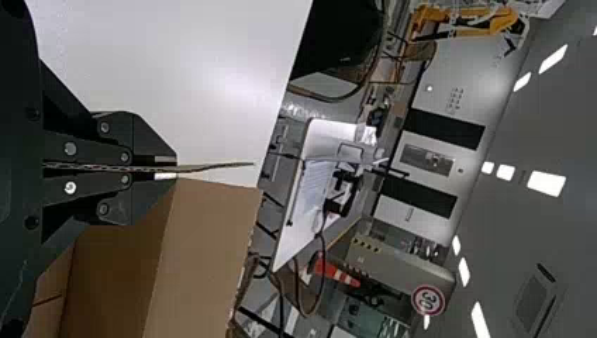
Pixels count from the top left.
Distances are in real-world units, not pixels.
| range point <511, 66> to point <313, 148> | 30.0 feet |
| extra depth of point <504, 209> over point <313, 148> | 14.6 feet |
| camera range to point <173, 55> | 1.0 feet |
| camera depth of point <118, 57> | 0.9 feet |
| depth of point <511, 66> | 26.0 feet |
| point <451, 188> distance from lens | 28.5 feet |
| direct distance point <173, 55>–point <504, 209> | 21.7 feet |
